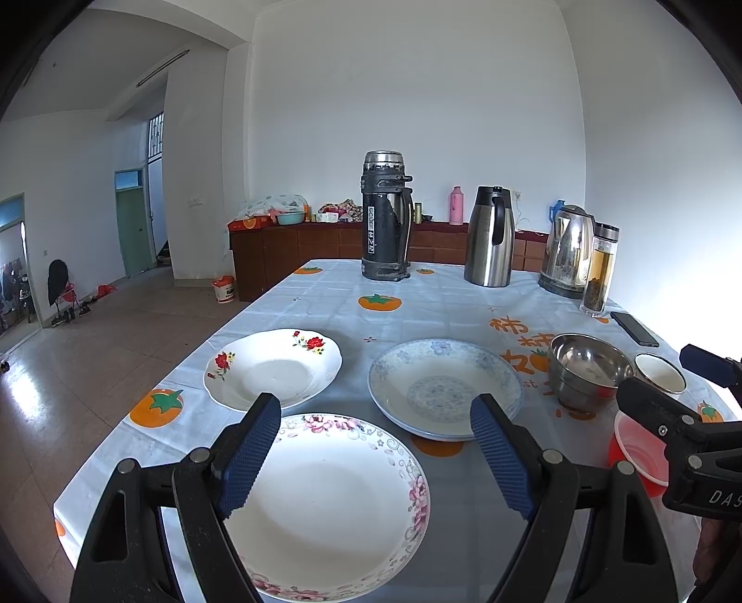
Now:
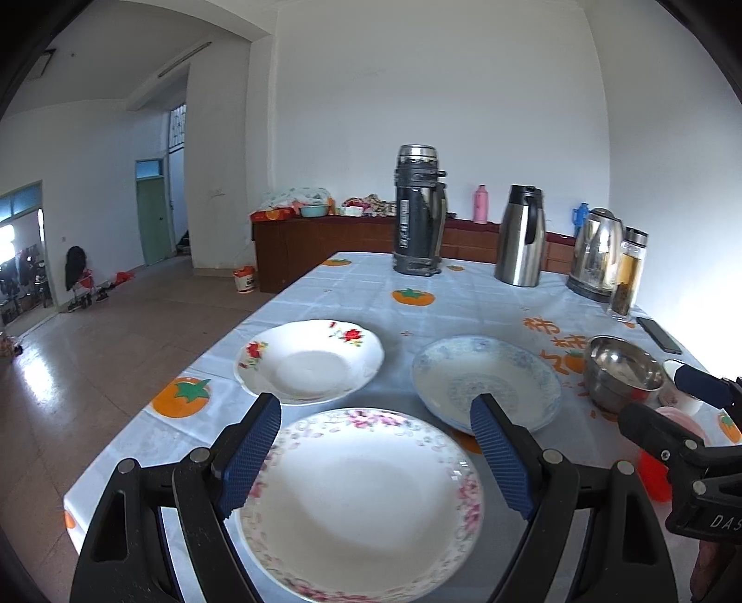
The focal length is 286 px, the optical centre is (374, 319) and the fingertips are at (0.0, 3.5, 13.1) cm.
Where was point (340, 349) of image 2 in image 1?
[303, 357]
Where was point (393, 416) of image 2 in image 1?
[346, 421]
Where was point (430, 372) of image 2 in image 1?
[389, 377]
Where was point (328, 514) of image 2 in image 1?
[286, 515]
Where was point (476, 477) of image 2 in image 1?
[424, 479]
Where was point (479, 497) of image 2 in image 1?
[426, 499]
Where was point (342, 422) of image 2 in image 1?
[299, 428]
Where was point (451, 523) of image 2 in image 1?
[402, 524]
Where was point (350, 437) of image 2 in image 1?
[307, 442]
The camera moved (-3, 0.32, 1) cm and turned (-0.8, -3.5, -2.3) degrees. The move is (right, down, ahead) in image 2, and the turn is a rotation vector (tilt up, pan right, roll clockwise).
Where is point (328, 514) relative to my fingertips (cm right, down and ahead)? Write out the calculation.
Same point in image 1: (286, 515)
Lens distortion: too large to triangulate
Estimated depth ≈ 17.5 cm
Right of the camera ≈ -3.4 cm
Down from the camera ≈ 14.5 cm
From the fingertips = (right, down, depth) - fingertips = (-3.4, 14.5, 17.5) - (0.0, 3.5, 13.1) = (-3.4, 11.0, 4.4) cm
Between the fingers? no
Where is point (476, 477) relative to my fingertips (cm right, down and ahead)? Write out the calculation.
Same point in image 1: (424, 479)
Lens distortion: too large to triangulate
Estimated depth ≈ 17.5 cm
Right of the camera ≈ 7.4 cm
Down from the camera ≈ 11.4 cm
From the fingertips = (right, down, depth) - fingertips = (7.4, 11.4, 17.5) - (0.0, 3.5, 13.1) = (7.4, 7.9, 4.4) cm
Between the fingers? no
